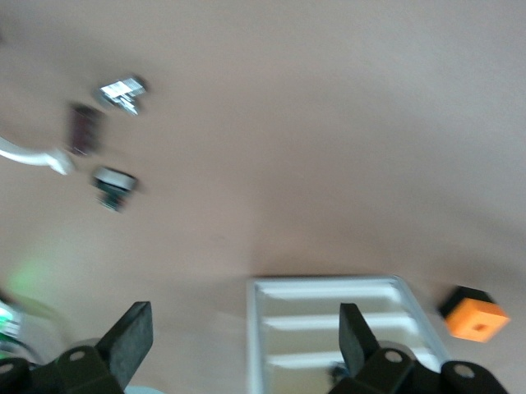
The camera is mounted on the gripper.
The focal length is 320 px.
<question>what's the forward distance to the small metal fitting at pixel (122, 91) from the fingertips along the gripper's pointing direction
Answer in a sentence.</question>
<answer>In the gripper's forward direction, the gap from the tips to the small metal fitting at pixel (122, 91) measures 0.244 m.</answer>
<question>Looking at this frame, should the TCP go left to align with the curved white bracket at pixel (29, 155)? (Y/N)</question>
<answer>Y</answer>
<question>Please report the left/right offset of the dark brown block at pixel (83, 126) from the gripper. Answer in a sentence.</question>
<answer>The left/right gap between the gripper fingers and the dark brown block at pixel (83, 126) measures 0.225 m to the left.</answer>
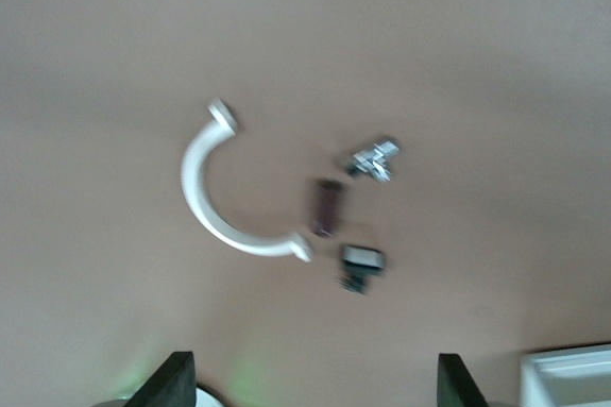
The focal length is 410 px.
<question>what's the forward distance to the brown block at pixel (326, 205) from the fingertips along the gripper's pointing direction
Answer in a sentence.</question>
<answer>In the gripper's forward direction, the gap from the tips to the brown block at pixel (326, 205) measures 0.305 m.</answer>
